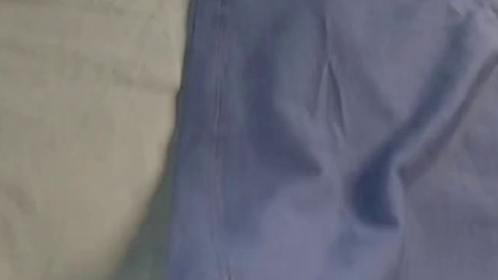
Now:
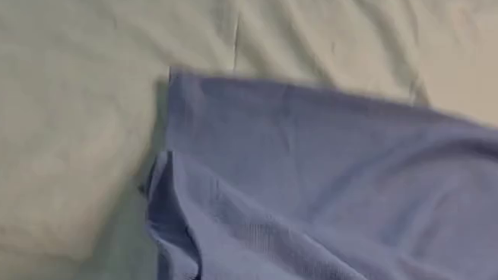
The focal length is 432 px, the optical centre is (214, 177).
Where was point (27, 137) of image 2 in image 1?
out of view
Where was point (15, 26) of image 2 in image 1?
out of view
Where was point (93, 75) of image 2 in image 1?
out of view
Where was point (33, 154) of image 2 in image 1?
out of view
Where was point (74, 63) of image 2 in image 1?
out of view
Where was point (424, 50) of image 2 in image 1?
out of view
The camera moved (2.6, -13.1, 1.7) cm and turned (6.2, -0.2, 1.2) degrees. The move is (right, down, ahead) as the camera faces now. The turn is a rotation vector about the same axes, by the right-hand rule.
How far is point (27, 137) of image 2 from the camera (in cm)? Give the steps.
In image 1: out of view, so can't triangulate
Estimated depth ≈ 31.4 cm
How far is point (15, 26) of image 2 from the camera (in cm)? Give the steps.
In image 1: out of view, so can't triangulate
Estimated depth ≈ 39.8 cm
